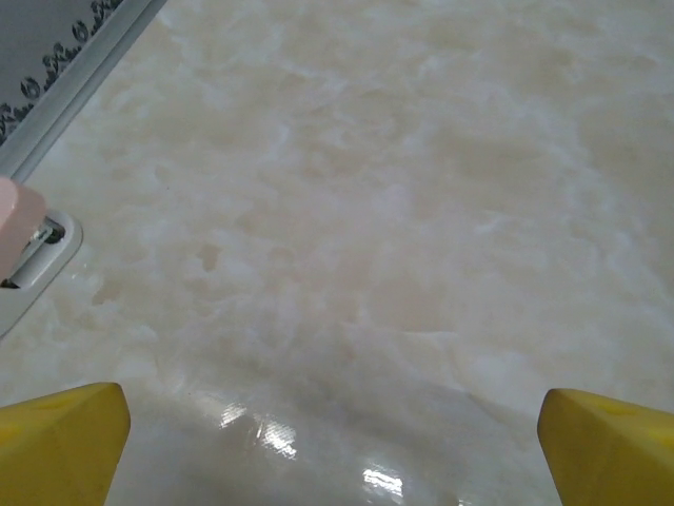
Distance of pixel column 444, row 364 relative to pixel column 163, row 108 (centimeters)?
19.9 centimeters
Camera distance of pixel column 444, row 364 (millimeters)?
176 millimeters
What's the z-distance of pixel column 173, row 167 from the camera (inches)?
8.5 inches
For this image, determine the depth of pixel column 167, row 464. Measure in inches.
6.4 inches
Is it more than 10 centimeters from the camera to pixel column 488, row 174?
yes
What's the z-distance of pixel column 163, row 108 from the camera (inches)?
9.1 inches
